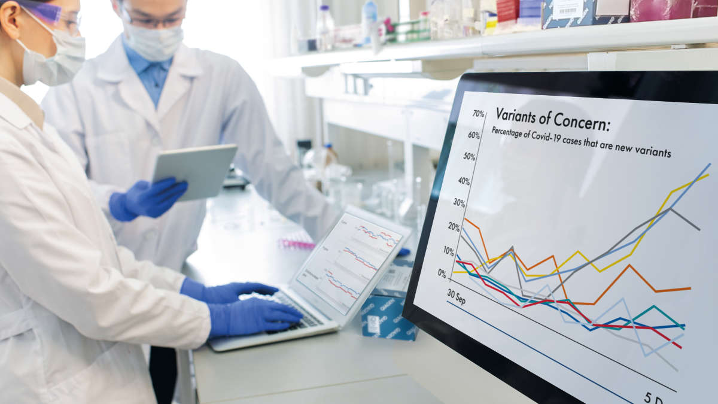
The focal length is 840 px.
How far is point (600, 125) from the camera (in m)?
1.077
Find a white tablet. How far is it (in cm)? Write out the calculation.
Position in the image: (197, 169)
Edge pixels: (154, 173), (229, 165)
Span in the image = √((229 − 154)² + (173 − 165)²) = 75 px
Real span ≈ 16.9 cm
Depth = focal length × real span / span in the image = 840 × 16.9 / 75 = 189.3 cm
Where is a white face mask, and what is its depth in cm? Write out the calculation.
Position in the image: (56, 63)
Edge pixels: (22, 77), (84, 42)
Span in the image = √((84 − 22)² + (77 − 42)²) = 71 px
Real span ≈ 12.8 cm
Depth = focal length × real span / span in the image = 840 × 12.8 / 71 = 151.4 cm
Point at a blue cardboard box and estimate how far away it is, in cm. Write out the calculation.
Position in the image: (389, 306)
Edge pixels: (382, 337), (399, 260)
Span in the image = √((399 − 382)² + (337 − 260)²) = 79 px
Real span ≈ 14.2 cm
Depth = focal length × real span / span in the image = 840 × 14.2 / 79 = 151.0 cm
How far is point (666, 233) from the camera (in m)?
1.013
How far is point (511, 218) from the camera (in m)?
1.148
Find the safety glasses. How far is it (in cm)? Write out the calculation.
Position in the image: (154, 21)
Edge pixels: (122, 17), (183, 20)
Span in the image = √((183 − 122)² + (20 − 17)²) = 61 px
Real span ≈ 14.3 cm
Depth = focal length × real span / span in the image = 840 × 14.3 / 61 = 196.9 cm
